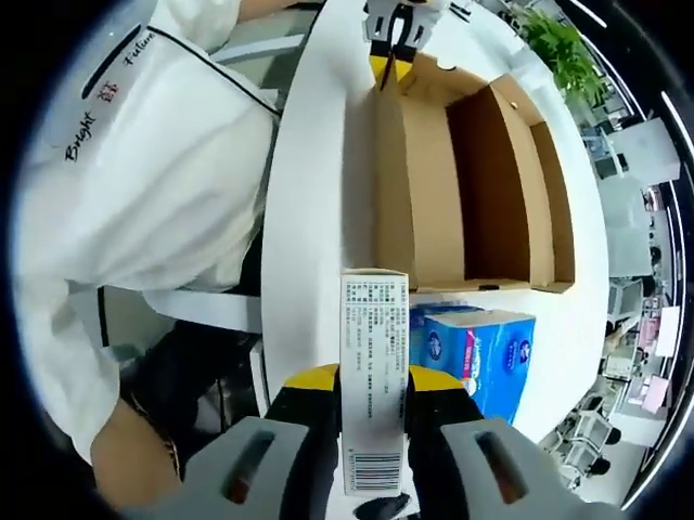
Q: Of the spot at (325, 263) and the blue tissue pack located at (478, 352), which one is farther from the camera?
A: spot at (325, 263)
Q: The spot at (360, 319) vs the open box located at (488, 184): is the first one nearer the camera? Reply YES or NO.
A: YES
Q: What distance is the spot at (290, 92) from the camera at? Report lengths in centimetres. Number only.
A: 22.9
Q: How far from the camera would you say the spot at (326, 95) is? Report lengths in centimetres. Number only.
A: 24.3
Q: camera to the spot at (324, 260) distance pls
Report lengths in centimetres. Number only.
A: 23.3
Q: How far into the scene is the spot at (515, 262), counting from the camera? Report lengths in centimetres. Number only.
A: 22.0
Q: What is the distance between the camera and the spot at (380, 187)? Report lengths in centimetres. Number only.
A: 23.6
